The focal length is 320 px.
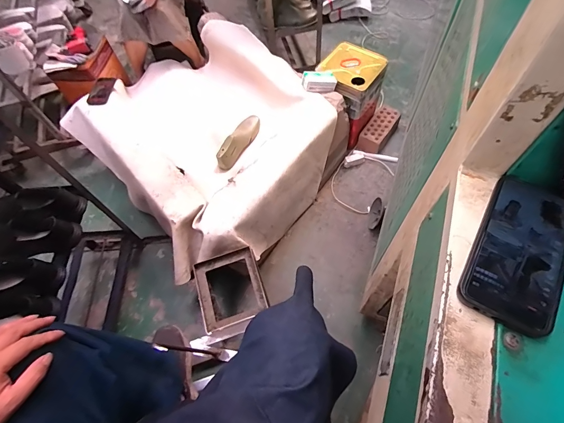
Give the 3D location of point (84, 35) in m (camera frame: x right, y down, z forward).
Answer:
(-0.896, -0.800, 1.521)

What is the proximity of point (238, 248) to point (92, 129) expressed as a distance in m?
0.764

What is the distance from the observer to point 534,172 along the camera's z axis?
1.118ft

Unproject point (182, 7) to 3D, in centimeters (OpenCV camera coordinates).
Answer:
(-45.2, -93.6, 152.2)

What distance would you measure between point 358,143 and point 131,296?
117.2cm

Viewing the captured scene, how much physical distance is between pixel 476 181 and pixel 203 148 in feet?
3.698

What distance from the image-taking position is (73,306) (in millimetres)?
1238

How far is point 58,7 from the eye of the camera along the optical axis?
1.857 metres

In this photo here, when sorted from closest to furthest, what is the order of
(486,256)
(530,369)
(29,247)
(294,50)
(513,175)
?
(530,369) < (486,256) < (513,175) < (29,247) < (294,50)

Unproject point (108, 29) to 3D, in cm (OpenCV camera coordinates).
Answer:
(-110.4, -115.8, 213.1)

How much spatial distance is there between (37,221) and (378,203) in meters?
1.150

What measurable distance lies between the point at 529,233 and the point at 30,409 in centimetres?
62.9

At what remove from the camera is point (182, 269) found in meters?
1.053

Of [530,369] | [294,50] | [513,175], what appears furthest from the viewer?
[294,50]

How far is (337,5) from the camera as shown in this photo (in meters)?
1.962

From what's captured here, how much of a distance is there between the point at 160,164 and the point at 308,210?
618mm

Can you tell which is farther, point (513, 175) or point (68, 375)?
point (68, 375)

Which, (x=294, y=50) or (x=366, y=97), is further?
(x=294, y=50)

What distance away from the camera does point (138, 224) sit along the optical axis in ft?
4.738

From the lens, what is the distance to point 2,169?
1438 millimetres

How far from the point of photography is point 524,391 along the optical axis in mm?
258

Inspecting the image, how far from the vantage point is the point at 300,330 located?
1.521 ft

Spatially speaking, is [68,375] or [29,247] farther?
[29,247]
